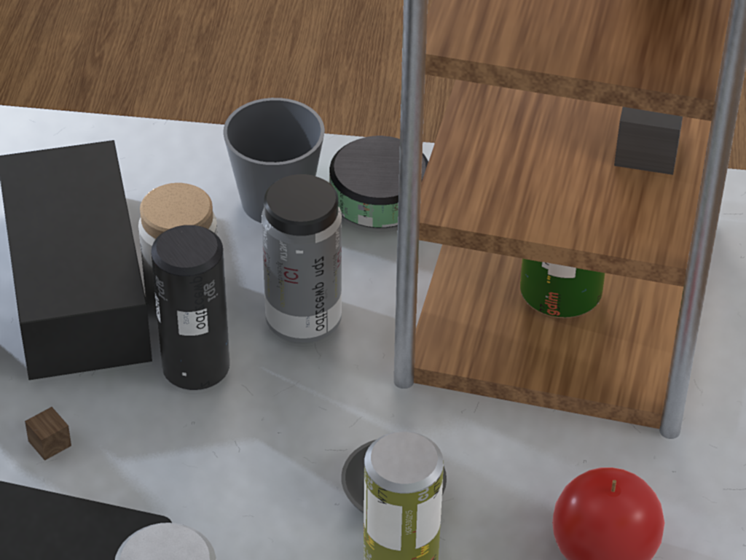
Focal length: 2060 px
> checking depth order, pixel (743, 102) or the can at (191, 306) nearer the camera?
The can at (191, 306)
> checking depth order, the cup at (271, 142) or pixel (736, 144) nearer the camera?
The cup at (271, 142)
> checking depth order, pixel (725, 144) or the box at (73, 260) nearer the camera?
Pixel (725, 144)
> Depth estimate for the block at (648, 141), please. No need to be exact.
1.5 m
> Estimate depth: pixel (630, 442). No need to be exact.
1.6 m
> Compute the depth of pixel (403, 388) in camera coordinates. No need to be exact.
1.6 m
